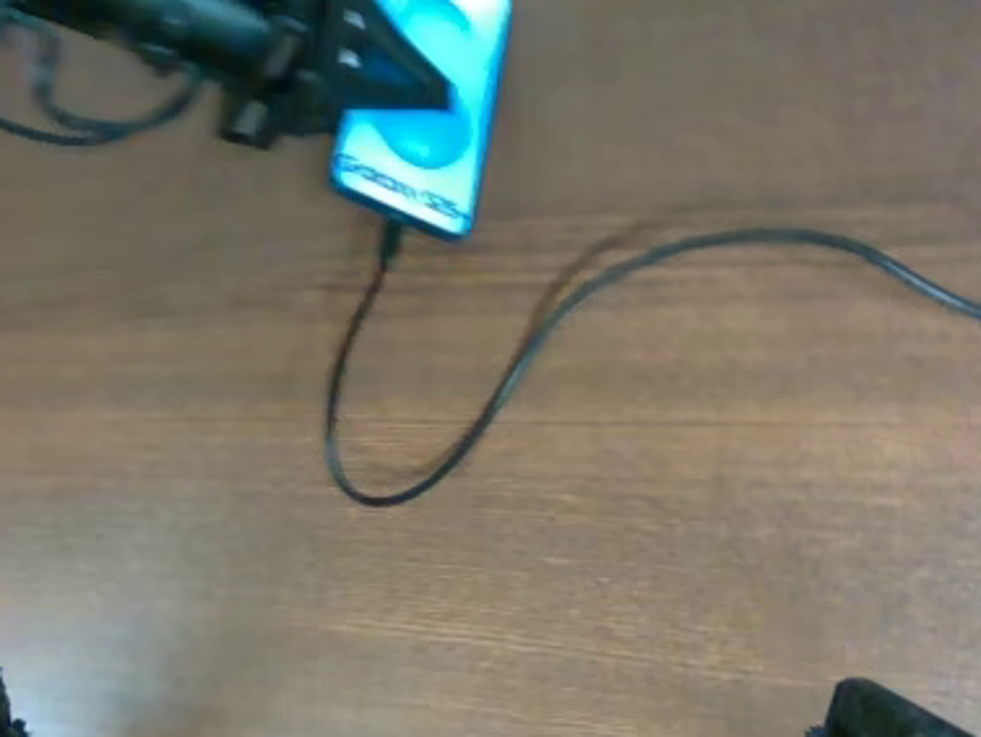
Q1. Which horizontal direction in the frame should the gripper slide to get away from the charger near [498, 407]?
A) left
B) right
A1. A

Q2. is the phone near [443, 154] down or up from the charger near [498, 407] in the photo? choose one
A) down
B) up
A2. B

